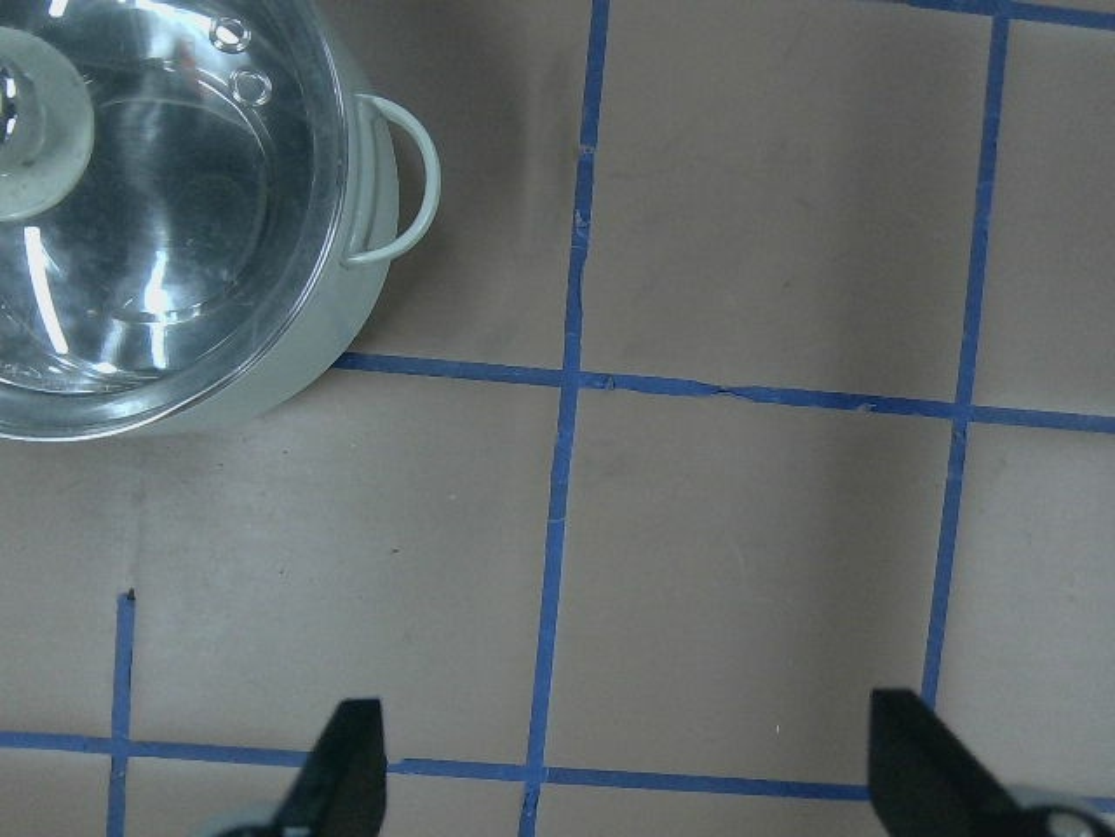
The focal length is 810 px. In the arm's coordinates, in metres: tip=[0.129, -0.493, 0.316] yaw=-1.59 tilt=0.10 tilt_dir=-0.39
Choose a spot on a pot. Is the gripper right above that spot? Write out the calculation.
Pot: pixel (349, 297)
Where the gripper would land: (564, 517)
Error right in the picture ≈ -0.104 m
Error up in the picture ≈ 0.118 m
Picture right, in the arm's axes = (cos(yaw), sin(yaw)) = (cos(-1.59), sin(-1.59)) = (-0.019, -1.000)
Picture up, in the arm's axes = (-sin(yaw), cos(yaw)) = (1.000, -0.019)
Move = error right · picture right + error up · picture up = -0.104 · (-0.019, -1.000) + 0.118 · (1.000, -0.019) = (0.120, 0.102) m
New position = tip + move = (0.129, -0.493) + (0.120, 0.102) = (0.249, -0.391) m
Length of the move = √(0.120² + 0.102²) = 0.157 m
Lined up (within 0.02 m)? 0.157 ≥ 0.02, so no
